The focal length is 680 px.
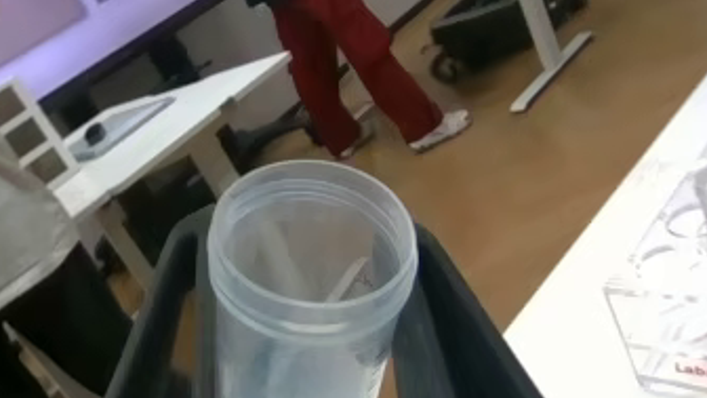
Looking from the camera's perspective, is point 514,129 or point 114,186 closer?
point 114,186

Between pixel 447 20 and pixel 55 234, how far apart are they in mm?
2395

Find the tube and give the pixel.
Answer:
[306, 392]

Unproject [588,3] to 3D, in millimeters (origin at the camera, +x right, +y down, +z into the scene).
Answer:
(998, -841, 3244)

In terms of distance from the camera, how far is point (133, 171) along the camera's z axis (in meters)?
1.418

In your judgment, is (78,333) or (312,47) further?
(312,47)

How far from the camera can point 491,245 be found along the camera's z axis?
1.916m

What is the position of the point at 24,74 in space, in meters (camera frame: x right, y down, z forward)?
(-1.279, -0.490, 2.531)

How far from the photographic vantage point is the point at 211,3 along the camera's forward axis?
10.229 feet

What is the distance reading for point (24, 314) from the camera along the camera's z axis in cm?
98.0

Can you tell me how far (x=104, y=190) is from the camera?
1.401m

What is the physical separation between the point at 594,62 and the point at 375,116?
94.8cm

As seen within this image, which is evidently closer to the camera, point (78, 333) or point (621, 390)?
point (621, 390)

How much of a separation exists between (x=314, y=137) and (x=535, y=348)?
2.673 meters

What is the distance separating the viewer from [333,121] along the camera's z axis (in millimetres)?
2762

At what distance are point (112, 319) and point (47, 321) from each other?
114 millimetres

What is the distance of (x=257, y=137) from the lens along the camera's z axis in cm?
329.7

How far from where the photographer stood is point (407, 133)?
2650mm
